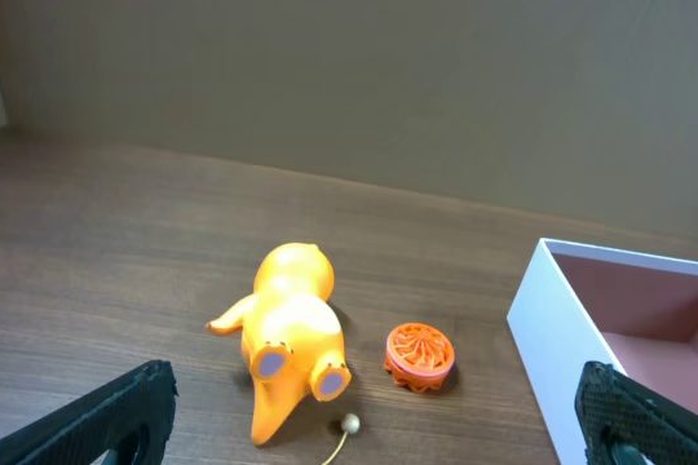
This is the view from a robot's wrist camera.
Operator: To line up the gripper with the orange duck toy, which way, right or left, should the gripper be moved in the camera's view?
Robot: left
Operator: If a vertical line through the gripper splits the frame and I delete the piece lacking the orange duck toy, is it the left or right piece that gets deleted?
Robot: right
